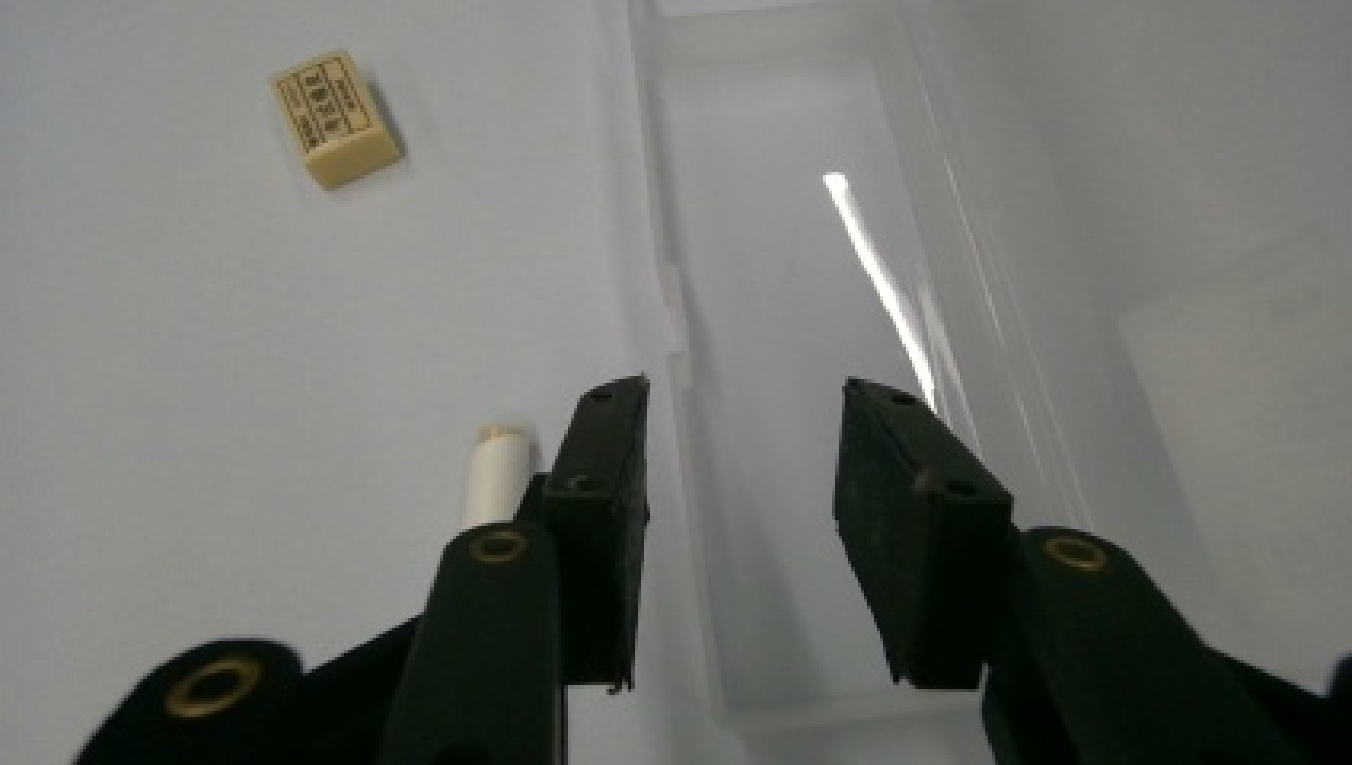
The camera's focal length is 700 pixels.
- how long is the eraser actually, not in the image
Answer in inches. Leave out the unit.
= 1.4
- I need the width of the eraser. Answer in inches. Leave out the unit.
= 0.9
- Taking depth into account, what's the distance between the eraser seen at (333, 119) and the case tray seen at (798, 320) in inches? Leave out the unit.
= 5.2
